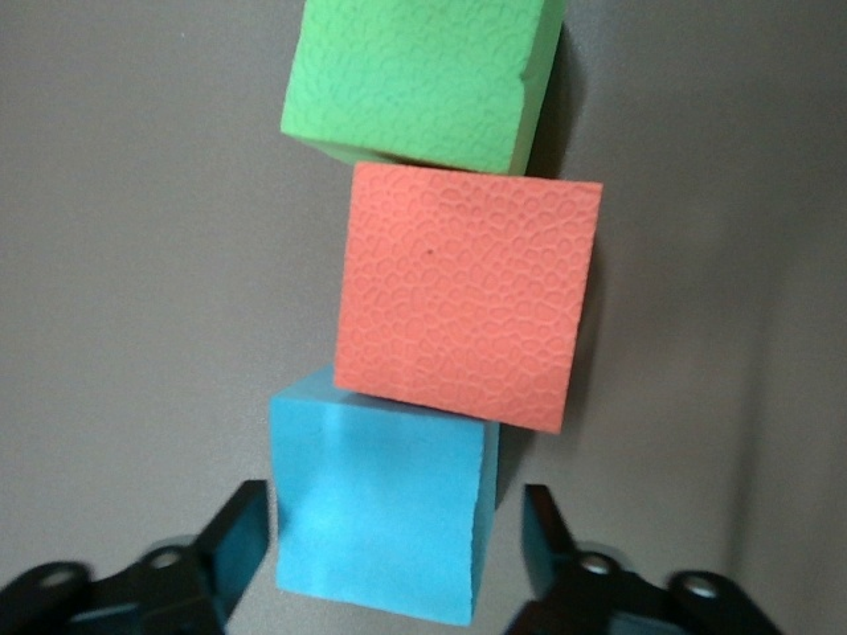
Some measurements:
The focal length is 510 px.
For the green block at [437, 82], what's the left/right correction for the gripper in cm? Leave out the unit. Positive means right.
1.3
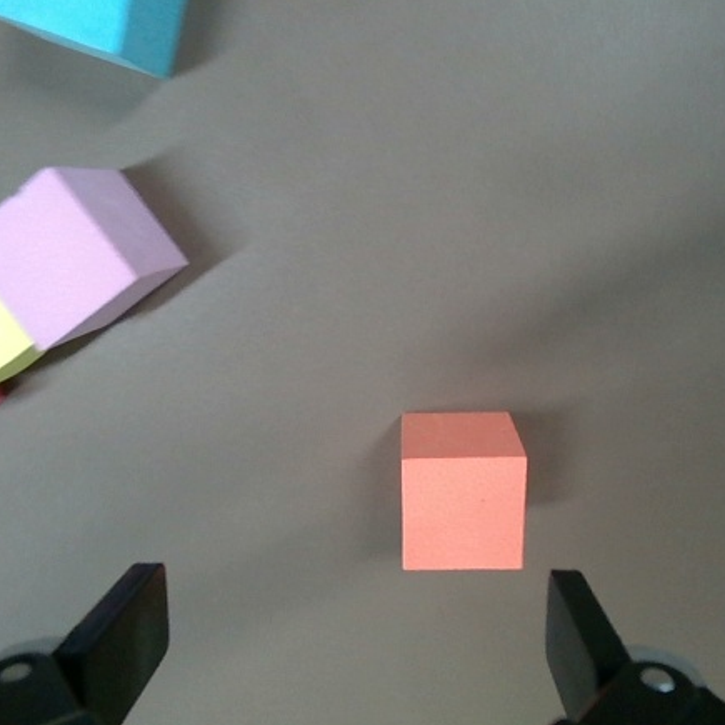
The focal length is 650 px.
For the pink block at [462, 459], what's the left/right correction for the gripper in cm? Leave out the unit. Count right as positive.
4.0
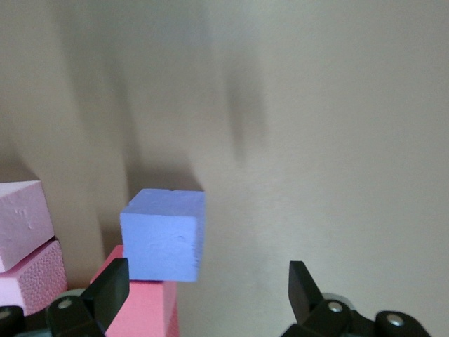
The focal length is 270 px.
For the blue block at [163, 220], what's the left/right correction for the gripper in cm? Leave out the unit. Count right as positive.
-3.4
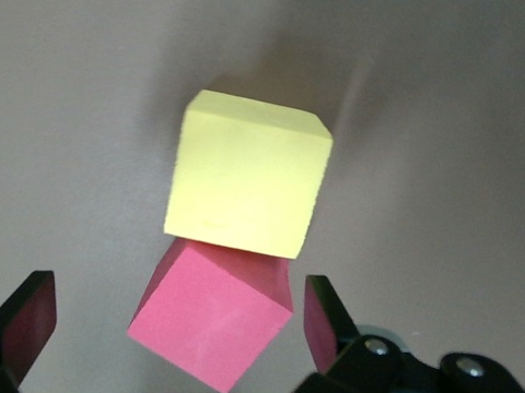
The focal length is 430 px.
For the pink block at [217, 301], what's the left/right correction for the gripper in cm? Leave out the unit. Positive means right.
1.5
